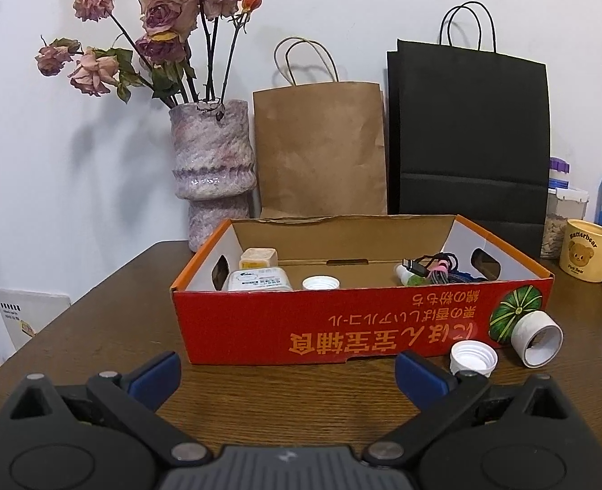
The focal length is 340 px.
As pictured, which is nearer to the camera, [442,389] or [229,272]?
[442,389]

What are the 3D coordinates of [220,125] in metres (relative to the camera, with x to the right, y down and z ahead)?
(-0.115, -0.174, 0.456)

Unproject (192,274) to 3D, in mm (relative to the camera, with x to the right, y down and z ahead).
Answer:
(-93, 25, 279)

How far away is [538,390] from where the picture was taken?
76 millimetres

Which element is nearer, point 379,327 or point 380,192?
point 379,327

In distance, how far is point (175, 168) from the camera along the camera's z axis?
48.5 cm

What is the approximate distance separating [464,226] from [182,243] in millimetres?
475

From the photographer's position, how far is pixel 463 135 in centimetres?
42.8

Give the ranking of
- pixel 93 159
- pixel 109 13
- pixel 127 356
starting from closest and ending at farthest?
pixel 127 356 < pixel 109 13 < pixel 93 159

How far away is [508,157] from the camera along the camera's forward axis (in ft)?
1.39

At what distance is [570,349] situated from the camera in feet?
0.80

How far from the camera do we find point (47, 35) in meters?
0.52

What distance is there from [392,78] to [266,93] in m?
0.20

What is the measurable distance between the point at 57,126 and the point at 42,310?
1.731 ft

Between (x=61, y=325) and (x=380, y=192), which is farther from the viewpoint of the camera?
(x=380, y=192)

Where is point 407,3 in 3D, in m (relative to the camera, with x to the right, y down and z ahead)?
(0.190, -0.430, 0.462)

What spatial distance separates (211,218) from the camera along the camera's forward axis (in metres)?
0.51

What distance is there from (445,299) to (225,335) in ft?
0.57

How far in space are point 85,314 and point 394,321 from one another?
1.148ft

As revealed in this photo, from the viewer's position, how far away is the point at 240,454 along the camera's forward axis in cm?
5.5

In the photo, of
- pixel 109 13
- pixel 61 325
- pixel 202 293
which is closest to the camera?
pixel 202 293

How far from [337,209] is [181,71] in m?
0.32

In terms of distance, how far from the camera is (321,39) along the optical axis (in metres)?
0.50
